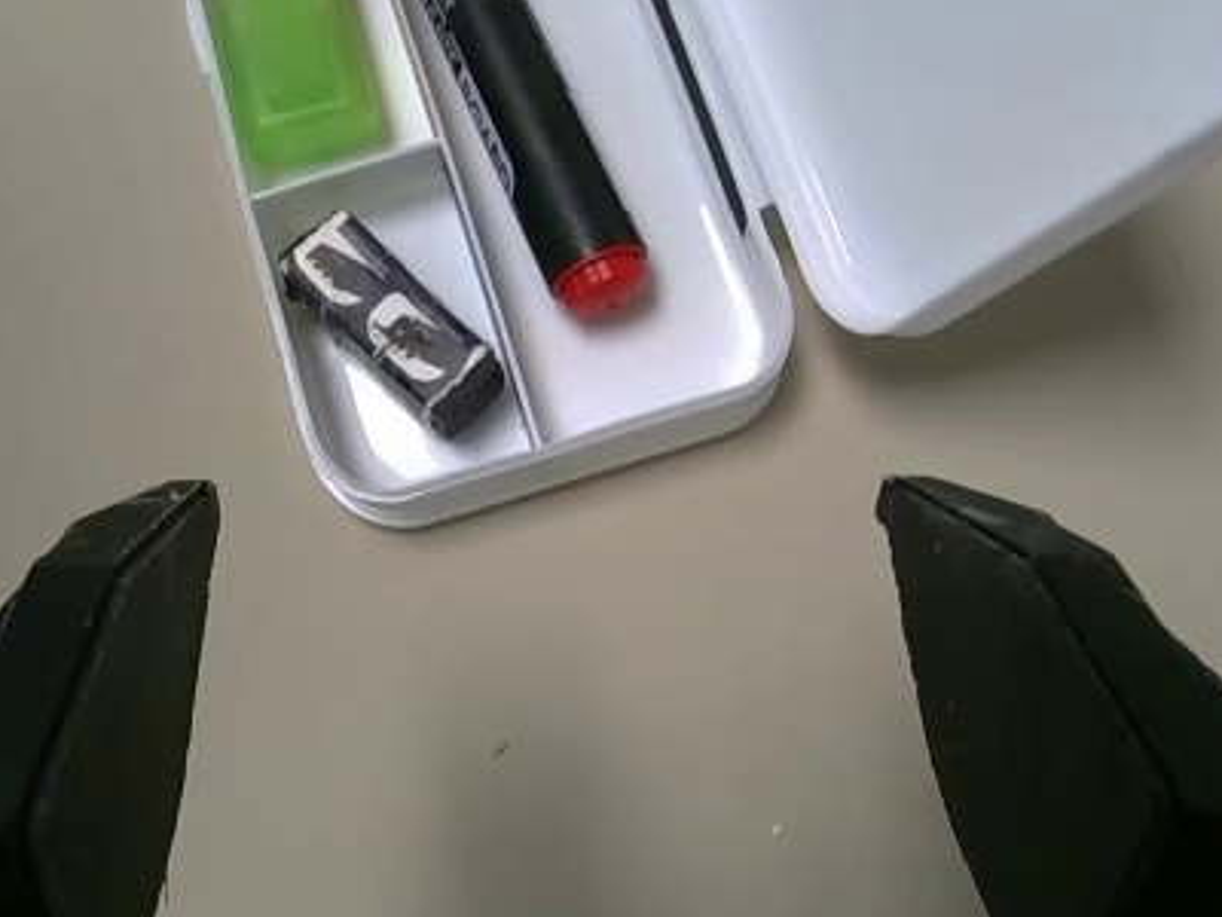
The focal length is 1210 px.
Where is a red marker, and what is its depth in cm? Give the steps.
Pixel: (591, 255)
Endpoints: (448, 52), (531, 14)
Apparent size = √((531 - 448)² + (52 - 14)²) = 91 px
True size ≈ 1.6 cm
Depth = focal length × true size / apparent size = 1210 × 1.6 / 91 = 21.3 cm
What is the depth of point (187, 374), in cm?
22.2
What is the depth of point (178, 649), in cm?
11.2
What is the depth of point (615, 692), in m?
0.200
